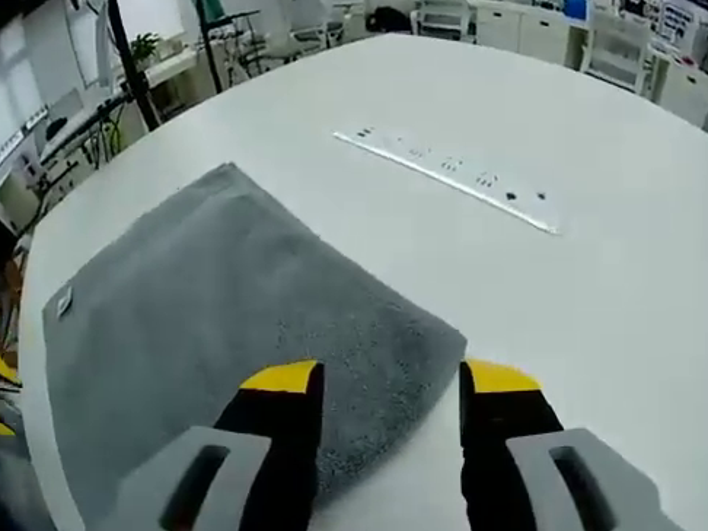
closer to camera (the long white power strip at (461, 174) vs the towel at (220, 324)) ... towel
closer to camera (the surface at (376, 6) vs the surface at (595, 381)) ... surface at (595, 381)
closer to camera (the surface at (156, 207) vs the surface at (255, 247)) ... surface at (255, 247)
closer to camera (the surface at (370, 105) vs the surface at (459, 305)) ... surface at (459, 305)
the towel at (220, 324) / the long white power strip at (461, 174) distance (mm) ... 269
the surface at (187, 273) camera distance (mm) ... 268
